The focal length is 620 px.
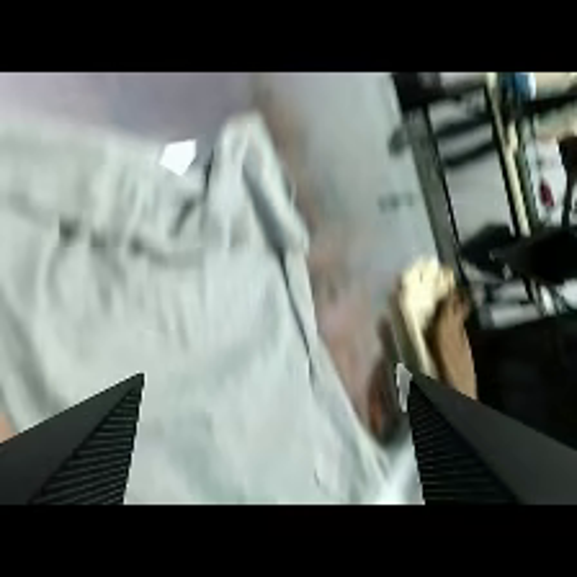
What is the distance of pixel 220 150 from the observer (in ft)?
1.682

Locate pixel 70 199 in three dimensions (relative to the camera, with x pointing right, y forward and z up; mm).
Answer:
(-117, 365, 58)

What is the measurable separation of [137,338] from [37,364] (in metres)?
0.083

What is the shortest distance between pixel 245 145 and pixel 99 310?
0.796 feet

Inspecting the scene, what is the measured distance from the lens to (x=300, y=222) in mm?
635

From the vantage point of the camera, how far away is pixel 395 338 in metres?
0.877

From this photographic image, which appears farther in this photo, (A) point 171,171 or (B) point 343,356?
(B) point 343,356

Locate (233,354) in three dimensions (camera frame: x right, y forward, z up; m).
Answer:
(-0.029, 0.498, -0.045)

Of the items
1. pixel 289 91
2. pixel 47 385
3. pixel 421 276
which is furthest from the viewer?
pixel 421 276

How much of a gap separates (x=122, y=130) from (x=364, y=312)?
444 mm

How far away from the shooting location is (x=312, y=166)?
0.685 m

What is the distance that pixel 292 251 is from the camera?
24.02 inches

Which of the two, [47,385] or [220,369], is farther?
[220,369]

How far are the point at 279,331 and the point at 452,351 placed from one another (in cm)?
47.9

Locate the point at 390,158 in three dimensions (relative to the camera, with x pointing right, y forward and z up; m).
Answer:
(0.185, 0.946, 0.215)

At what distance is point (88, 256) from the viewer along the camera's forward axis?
0.372 meters

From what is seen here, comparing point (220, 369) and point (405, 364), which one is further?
point (405, 364)

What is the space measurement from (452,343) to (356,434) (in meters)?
0.866

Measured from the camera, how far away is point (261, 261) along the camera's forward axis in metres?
0.557

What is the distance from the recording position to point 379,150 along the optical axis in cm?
90.7

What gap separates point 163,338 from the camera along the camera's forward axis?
0.422 meters

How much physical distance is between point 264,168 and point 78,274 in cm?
25.3

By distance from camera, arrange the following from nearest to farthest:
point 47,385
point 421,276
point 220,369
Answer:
point 47,385, point 220,369, point 421,276
